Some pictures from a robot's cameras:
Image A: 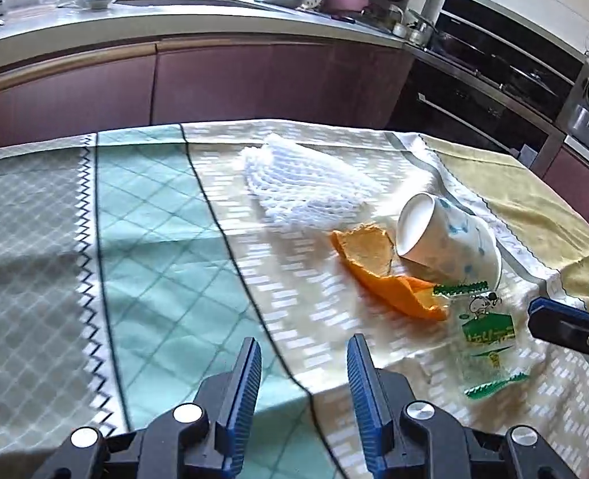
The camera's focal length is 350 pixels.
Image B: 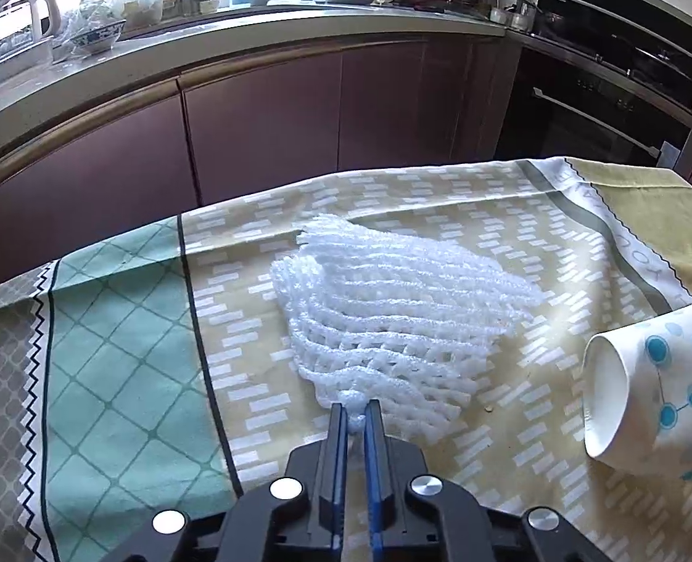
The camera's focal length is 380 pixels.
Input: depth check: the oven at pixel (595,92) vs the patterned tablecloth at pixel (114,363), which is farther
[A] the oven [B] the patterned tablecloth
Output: A
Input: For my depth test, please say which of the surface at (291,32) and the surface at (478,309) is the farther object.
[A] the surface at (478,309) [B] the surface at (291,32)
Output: B
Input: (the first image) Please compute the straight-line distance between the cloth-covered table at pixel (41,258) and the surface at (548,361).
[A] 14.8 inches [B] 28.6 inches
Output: A
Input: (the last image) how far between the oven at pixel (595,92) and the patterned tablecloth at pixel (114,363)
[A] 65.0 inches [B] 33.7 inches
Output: A
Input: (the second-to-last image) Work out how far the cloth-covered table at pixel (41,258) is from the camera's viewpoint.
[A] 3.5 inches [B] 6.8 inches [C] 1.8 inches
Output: B
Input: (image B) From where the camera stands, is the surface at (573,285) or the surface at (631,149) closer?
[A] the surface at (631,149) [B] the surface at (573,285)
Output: B
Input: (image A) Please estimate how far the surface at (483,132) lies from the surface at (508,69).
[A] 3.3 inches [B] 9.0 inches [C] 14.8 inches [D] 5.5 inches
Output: C
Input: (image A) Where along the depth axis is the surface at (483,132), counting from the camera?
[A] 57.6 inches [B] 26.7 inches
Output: A
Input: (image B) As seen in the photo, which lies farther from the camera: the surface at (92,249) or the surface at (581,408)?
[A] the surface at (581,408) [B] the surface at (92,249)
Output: B
